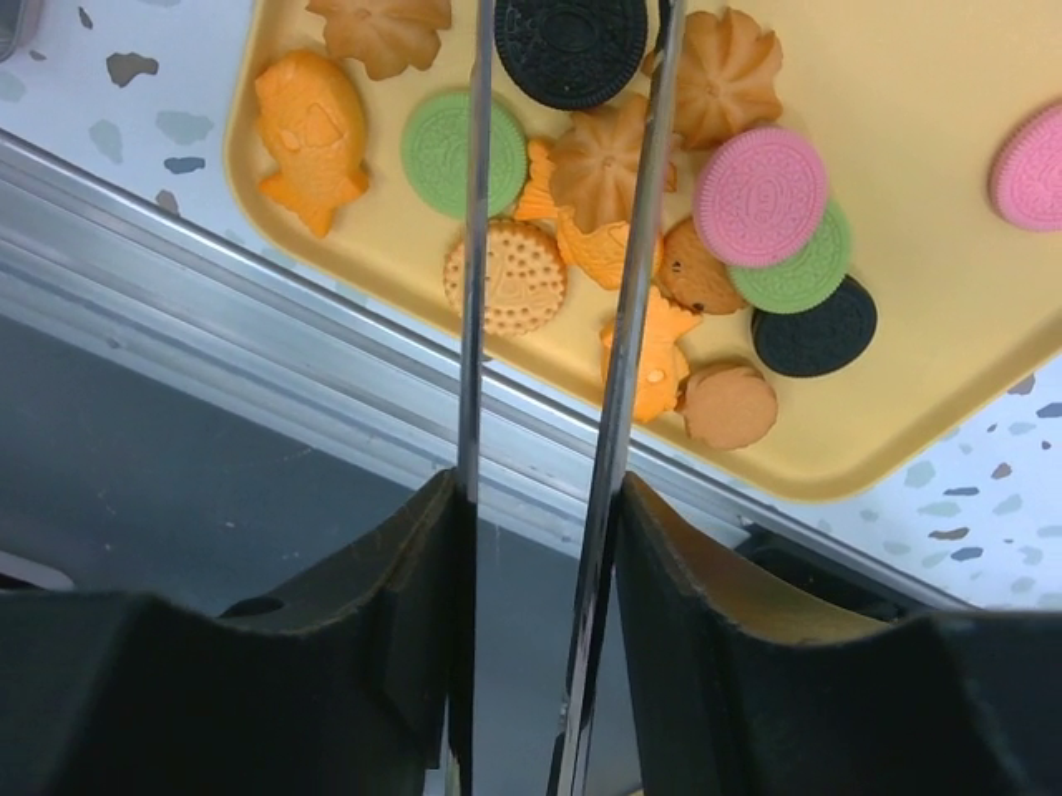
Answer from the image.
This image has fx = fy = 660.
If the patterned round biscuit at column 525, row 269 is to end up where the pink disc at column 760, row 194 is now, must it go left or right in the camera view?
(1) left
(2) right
2
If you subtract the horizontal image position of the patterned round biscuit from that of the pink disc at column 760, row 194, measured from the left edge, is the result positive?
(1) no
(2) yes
2
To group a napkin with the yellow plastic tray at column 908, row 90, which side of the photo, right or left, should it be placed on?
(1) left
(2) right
2
